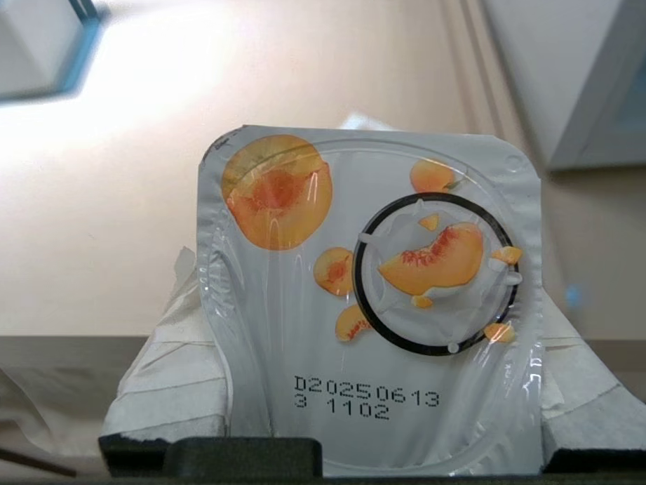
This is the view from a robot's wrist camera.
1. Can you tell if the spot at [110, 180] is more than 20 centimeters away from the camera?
yes
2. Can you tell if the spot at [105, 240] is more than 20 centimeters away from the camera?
yes
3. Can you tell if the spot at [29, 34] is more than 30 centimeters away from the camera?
yes
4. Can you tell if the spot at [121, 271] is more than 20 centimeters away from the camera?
yes
